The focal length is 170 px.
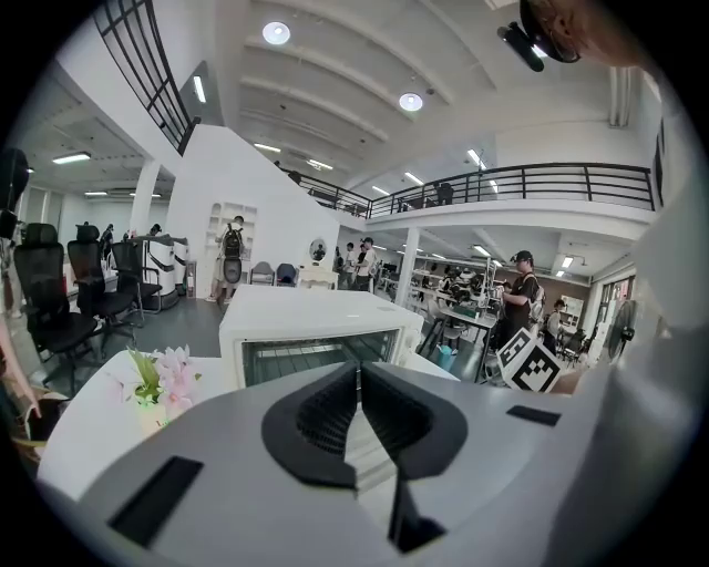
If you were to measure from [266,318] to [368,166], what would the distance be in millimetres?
7698

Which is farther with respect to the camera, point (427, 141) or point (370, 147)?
point (370, 147)

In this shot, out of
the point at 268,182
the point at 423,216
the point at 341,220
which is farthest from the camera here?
the point at 341,220

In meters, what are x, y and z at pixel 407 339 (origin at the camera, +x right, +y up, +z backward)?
(0.125, -0.137, -0.380)

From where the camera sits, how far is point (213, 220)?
2547 mm

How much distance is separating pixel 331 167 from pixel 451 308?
7886 millimetres

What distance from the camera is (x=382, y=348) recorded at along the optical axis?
0.407 meters

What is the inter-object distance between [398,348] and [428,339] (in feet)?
6.312

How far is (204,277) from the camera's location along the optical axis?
95.31 inches

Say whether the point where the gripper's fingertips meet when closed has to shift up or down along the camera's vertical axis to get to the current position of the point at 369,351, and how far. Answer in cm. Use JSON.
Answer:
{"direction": "down", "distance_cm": 14.0}

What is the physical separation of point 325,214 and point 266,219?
141.0 centimetres

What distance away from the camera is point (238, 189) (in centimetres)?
270.4

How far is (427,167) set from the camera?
17.351 feet

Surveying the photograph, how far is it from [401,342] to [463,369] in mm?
2340

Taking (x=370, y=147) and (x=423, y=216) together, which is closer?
(x=423, y=216)

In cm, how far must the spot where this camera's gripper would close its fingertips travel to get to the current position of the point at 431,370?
67.1

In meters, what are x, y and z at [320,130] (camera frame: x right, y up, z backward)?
(-1.250, 5.554, -4.762)

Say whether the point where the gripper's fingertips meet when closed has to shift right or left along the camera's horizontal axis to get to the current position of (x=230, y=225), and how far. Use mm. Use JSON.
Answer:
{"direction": "left", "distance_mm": 2364}

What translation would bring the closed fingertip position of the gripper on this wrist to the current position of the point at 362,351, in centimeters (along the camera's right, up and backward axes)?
(1.5, -15.1, -36.0)

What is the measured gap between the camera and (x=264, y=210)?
3.086 metres

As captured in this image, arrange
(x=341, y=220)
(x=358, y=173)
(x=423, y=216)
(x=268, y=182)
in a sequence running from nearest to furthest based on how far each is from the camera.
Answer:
(x=268, y=182) < (x=423, y=216) < (x=341, y=220) < (x=358, y=173)

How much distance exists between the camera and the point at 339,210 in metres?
5.271

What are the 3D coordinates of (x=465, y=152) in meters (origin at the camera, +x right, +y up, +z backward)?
(3.506, 4.136, -3.910)

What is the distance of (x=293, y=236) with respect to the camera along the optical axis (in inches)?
140.62

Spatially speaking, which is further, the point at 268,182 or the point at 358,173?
the point at 358,173

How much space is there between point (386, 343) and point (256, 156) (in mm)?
4258

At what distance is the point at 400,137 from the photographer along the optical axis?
459.1 centimetres
